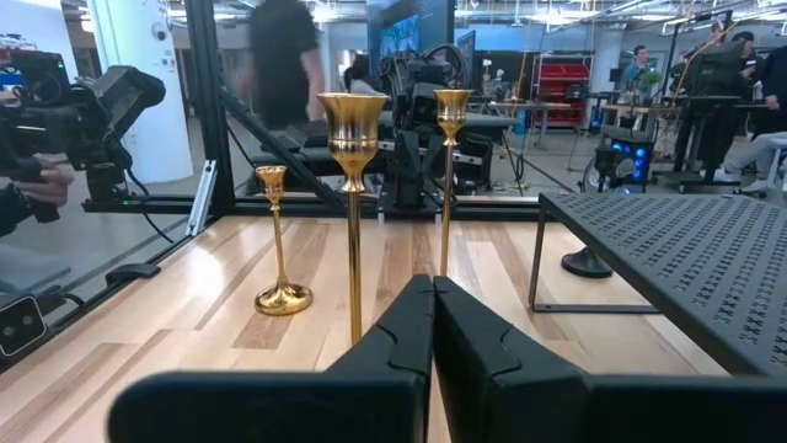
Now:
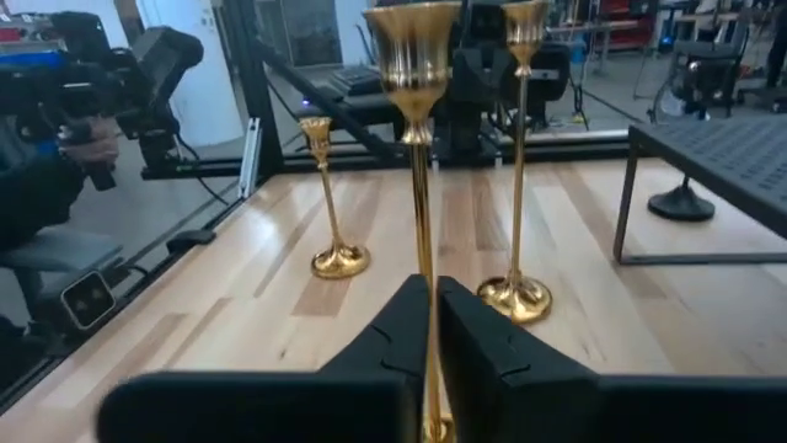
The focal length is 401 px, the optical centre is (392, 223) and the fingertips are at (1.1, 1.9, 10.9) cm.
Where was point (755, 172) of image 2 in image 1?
[631, 240]
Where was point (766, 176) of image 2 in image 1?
[639, 245]
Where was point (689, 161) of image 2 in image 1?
[580, 227]
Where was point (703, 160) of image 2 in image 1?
[591, 227]
